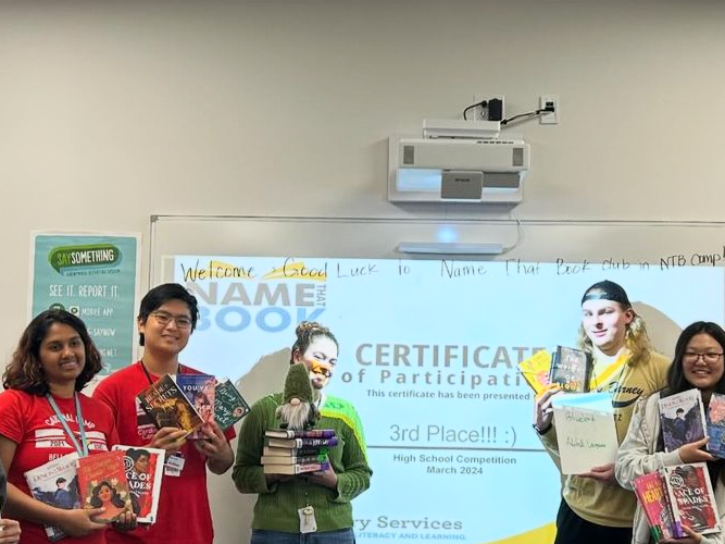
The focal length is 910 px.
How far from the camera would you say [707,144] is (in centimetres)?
389

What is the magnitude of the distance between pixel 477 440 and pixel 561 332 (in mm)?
574

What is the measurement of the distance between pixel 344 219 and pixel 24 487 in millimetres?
1709

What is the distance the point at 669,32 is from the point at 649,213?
823 mm

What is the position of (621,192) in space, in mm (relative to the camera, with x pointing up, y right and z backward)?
(345, 1117, -3882)

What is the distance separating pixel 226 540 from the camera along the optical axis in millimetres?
3814

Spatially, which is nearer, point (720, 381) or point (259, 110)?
point (720, 381)

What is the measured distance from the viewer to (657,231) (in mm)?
3823

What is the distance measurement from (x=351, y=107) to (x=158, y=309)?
52.8 inches

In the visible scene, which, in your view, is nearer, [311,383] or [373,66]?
[311,383]

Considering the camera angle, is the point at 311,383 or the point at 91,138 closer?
the point at 311,383

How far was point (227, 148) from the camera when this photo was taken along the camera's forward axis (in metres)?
4.03

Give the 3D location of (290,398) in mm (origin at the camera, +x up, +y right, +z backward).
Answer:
(-451, -253, -3262)

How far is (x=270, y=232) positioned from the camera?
155 inches

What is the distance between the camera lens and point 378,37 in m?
4.05

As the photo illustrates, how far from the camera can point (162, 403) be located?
123 inches

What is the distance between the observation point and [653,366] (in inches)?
137

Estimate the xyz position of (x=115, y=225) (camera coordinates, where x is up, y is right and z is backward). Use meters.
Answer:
(0.20, -1.06, -4.02)

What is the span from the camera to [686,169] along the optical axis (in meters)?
3.87

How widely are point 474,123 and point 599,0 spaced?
86 centimetres

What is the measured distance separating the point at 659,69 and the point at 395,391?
182cm
